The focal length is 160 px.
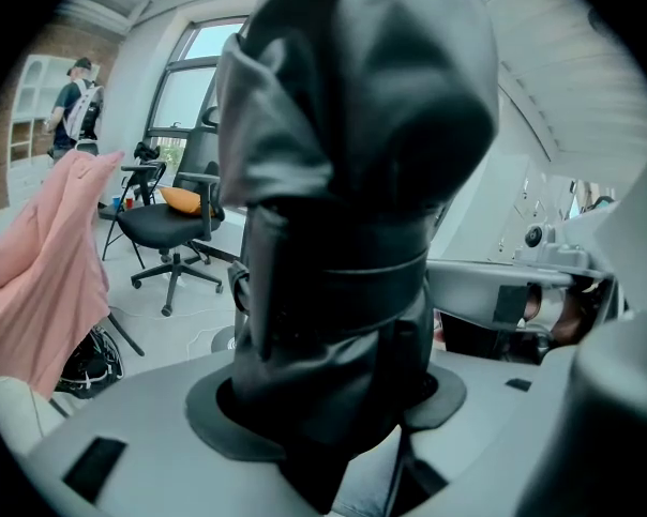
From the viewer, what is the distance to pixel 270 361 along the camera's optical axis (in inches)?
2.42

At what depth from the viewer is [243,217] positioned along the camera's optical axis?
1398 mm

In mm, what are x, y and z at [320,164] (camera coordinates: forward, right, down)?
(50, -1, -32)

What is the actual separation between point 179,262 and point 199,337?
0.54 metres

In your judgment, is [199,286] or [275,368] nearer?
[275,368]

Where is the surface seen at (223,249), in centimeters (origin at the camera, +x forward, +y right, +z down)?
(132.1, -89.6, -8.1)

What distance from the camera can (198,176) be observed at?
1.769 ft

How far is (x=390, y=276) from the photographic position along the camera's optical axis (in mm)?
60

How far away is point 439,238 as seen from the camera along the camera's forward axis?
1398mm

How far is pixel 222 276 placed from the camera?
1187 mm

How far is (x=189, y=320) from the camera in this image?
739 millimetres

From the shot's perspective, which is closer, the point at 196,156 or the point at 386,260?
the point at 386,260

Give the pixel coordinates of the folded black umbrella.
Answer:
[348,183]

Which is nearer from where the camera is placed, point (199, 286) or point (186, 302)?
point (186, 302)

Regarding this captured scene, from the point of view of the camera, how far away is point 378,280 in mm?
60

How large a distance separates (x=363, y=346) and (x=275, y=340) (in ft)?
0.12

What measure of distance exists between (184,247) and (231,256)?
40.4cm

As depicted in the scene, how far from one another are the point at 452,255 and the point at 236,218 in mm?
1943
